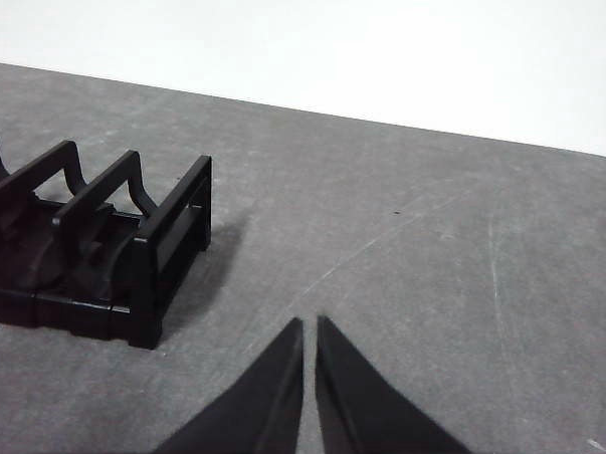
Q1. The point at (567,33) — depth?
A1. approx. 624 mm

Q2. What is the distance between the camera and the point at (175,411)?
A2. approx. 242 mm

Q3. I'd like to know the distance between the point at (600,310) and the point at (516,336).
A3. approx. 94 mm

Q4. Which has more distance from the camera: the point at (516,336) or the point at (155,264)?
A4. the point at (516,336)

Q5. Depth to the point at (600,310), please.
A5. approx. 360 mm

